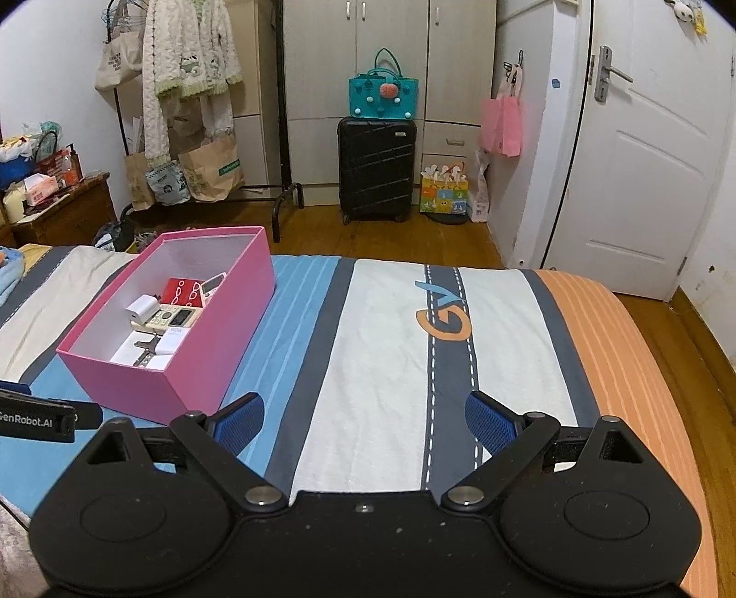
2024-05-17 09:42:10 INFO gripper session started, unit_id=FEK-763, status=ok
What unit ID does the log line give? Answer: FEK-763
Along the viewing direction, how far away is the black suitcase at 376,168? Answer: Roughly 5.0 feet
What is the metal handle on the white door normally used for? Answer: Opening and closing the door
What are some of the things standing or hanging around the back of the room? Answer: Suitcase, teal bag, cabinets, clothes, paper bag, pink bag
what's the real distance the black suitcase at 376,168 to the striped bedspread at 391,350 Answer: Roughly 4.4 feet
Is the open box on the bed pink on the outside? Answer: Yes, it's pink
